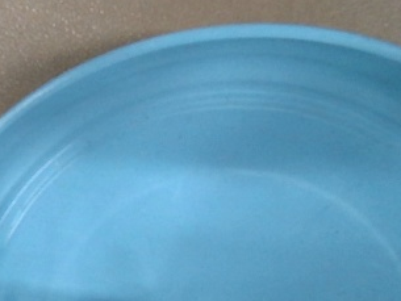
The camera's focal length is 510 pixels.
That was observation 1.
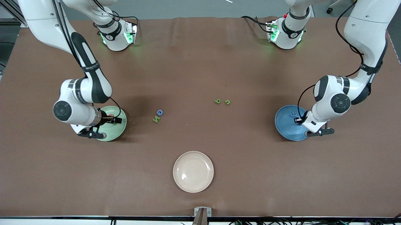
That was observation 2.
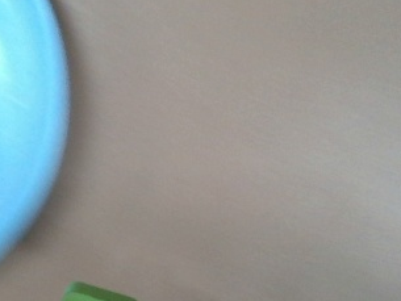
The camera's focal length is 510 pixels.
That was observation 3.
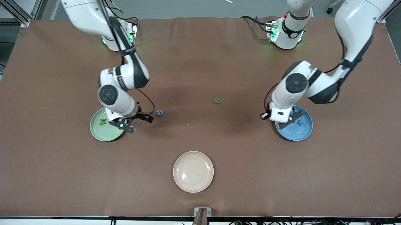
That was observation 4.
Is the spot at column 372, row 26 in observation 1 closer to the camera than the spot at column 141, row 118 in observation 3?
Yes
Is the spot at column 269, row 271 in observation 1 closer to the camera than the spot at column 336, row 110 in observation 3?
Yes
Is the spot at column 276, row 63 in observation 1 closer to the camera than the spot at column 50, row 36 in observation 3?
Yes
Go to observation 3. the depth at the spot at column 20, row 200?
22.4 cm
